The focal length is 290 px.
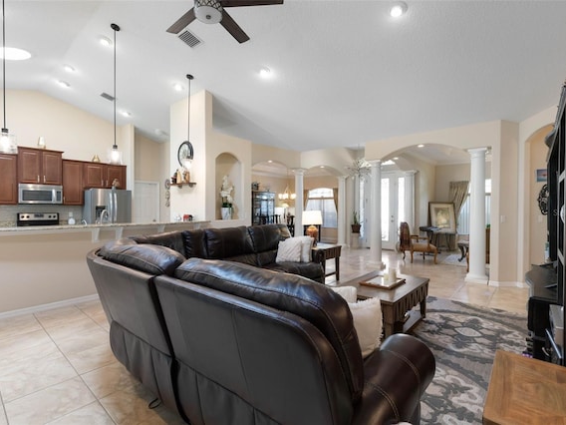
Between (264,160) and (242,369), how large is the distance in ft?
20.0

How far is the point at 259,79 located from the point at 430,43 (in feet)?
7.20

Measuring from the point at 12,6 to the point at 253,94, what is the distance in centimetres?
299

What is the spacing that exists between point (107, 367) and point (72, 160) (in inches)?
217

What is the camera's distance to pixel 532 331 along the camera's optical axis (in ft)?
6.72

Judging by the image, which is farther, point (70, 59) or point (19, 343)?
point (70, 59)

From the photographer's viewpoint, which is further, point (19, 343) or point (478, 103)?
point (478, 103)

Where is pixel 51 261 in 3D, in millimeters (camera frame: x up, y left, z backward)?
(-608, 2864, -3400)

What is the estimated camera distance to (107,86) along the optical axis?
5.06 meters

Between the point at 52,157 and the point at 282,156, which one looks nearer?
the point at 52,157

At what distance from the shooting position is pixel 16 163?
17.1 feet

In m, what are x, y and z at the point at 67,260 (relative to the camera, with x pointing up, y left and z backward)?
(-0.62, 2.77, -3.54)

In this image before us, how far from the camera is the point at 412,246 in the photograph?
22.4 feet

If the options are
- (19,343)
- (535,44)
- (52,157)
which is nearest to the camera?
(19,343)

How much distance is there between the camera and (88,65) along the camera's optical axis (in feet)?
14.7

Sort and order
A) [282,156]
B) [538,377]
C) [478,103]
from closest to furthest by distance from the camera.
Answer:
[538,377]
[478,103]
[282,156]

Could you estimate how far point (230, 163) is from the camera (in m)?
5.60

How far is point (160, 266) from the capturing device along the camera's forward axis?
4.82 ft

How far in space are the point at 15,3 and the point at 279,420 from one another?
182 inches

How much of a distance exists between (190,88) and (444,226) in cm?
785

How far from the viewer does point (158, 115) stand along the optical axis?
19.3 feet

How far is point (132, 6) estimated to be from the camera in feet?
10.3

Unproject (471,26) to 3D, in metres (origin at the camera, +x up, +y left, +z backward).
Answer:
(1.84, -1.86, -2.93)
